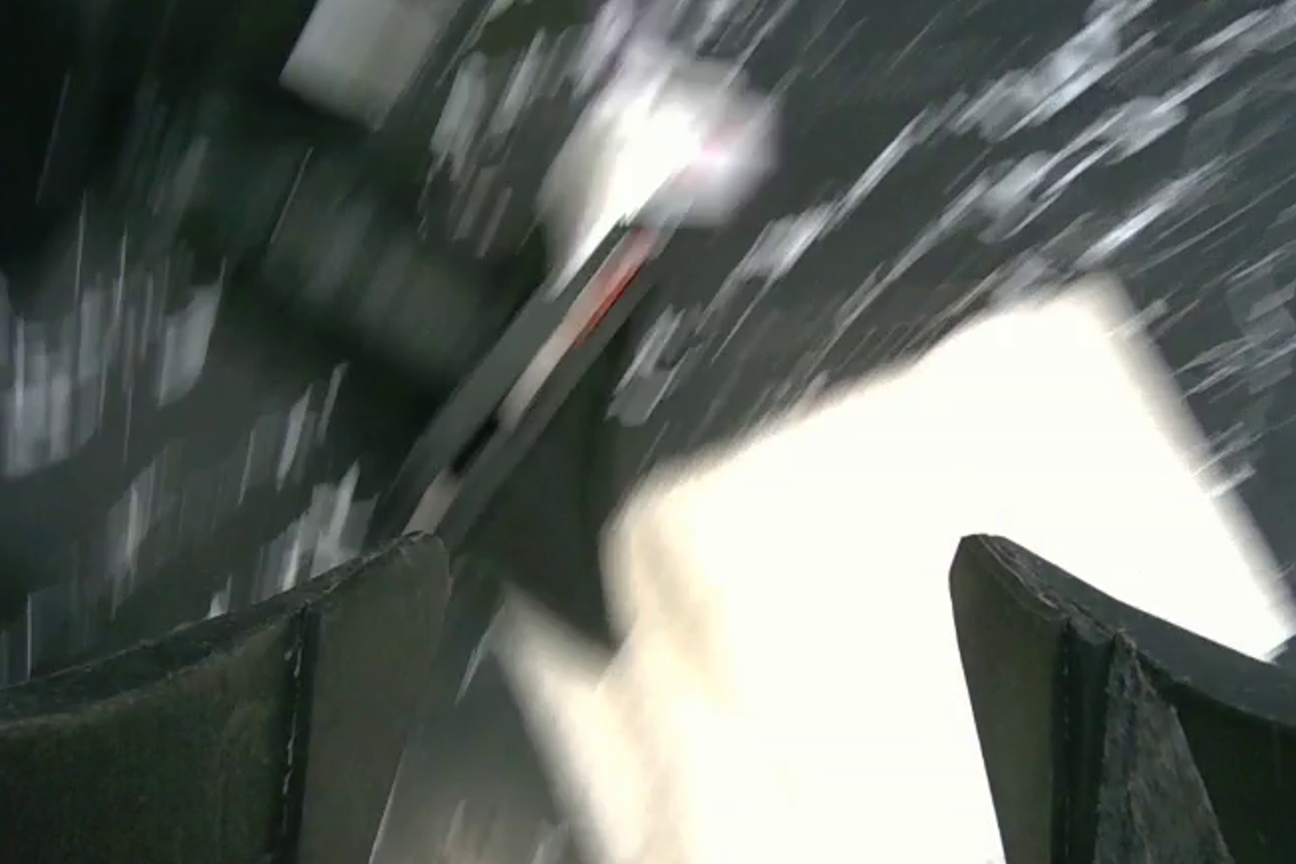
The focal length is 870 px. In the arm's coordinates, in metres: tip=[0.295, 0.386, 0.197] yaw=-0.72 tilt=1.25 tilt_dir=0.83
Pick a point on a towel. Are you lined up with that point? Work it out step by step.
Towel: pixel (764, 745)
Spot straight below the gripper: (683, 664)
Gap right in the picture ≈ 0.027 m
Gap up in the picture ≈ -0.026 m
Picture right, in the arm's axes = (cos(yaw), sin(yaw)) = (cos(-0.72), sin(-0.72)) = (0.752, -0.659)
Picture up, in the arm's axes = (-sin(yaw), cos(yaw)) = (0.659, 0.752)
Move = gap right * picture right + gap up * picture up = 0.027 * (0.752, -0.659) + (-0.026) * (0.659, 0.752) = (0.003, -0.037) m
New position = tip + move = (0.295, 0.386) + (0.003, -0.037) = (0.298, 0.349) m
Length of the move = sqrt(0.003^2 + (-0.037)^2) = 0.037 m
Lined up (within 0.02 m)? 0.037 >= 0.02, so no
